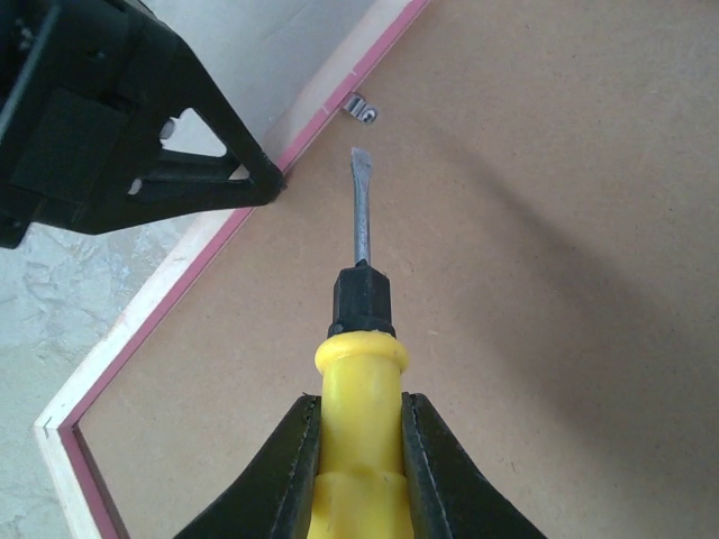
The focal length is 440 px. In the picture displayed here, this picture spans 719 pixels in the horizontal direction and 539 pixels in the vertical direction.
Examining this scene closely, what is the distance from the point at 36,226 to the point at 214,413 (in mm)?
199

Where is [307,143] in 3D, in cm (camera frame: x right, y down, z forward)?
(-2.3, -5.4, 19.3)

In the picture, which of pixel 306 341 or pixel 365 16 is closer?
pixel 306 341

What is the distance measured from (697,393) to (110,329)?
250mm

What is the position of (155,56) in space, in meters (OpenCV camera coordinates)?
(-0.052, -0.054, 0.111)

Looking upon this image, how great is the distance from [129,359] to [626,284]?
0.221 metres

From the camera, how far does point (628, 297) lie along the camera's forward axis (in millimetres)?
133

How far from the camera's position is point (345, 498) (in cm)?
7.0

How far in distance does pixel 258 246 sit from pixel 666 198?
0.500 feet

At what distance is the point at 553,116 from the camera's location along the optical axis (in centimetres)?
15.2

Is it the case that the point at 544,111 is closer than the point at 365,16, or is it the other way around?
the point at 544,111

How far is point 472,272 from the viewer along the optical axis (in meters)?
0.154

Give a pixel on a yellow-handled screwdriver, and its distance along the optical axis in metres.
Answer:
[357,371], 0.082 metres

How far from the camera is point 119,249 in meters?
0.247

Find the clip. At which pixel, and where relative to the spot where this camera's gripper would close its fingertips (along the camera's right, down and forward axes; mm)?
(360, 109), offset (-1, -99, 89)

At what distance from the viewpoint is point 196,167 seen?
0.589 ft

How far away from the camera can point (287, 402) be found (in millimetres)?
174

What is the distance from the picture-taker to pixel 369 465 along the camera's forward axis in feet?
0.237

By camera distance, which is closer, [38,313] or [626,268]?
[626,268]
